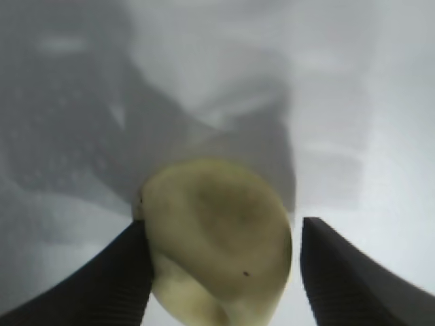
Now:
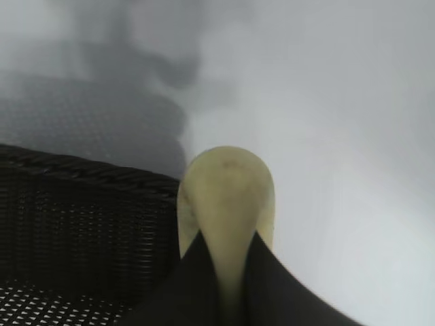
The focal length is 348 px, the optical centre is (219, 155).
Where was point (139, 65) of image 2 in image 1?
out of view
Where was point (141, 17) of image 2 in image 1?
out of view
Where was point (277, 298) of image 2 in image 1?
on the gripper
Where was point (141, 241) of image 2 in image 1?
out of view
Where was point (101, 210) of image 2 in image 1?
out of view
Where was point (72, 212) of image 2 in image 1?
out of view
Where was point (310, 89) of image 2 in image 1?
out of view
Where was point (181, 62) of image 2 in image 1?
out of view
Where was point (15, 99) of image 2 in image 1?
out of view
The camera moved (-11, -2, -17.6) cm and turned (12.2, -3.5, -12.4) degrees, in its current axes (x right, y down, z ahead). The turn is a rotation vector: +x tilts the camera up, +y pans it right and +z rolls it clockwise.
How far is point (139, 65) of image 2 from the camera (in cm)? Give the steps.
Match in image 1: out of view, so can't triangulate
Depth by eye: about 33.8 cm
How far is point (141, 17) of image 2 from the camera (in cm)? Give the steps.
Match in image 1: out of view, so can't triangulate
Depth by eye: about 33.3 cm
